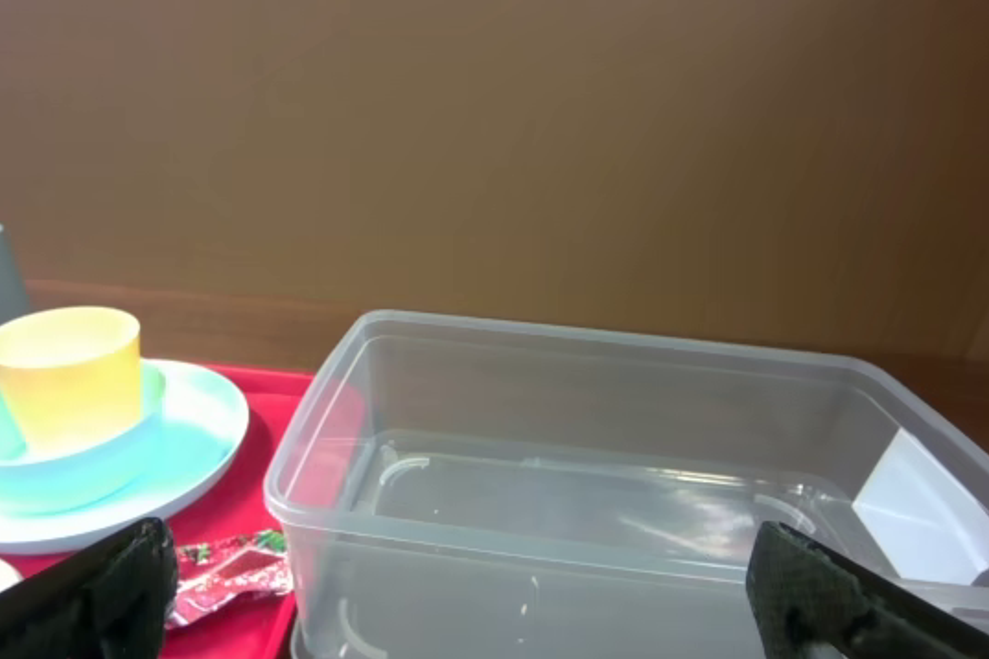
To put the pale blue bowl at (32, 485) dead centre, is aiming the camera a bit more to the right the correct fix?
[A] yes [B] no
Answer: B
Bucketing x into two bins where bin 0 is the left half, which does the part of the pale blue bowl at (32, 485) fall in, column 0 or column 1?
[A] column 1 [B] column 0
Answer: B
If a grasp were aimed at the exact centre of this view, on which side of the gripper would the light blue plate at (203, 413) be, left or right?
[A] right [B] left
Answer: B
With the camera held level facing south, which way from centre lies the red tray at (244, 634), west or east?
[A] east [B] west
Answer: A
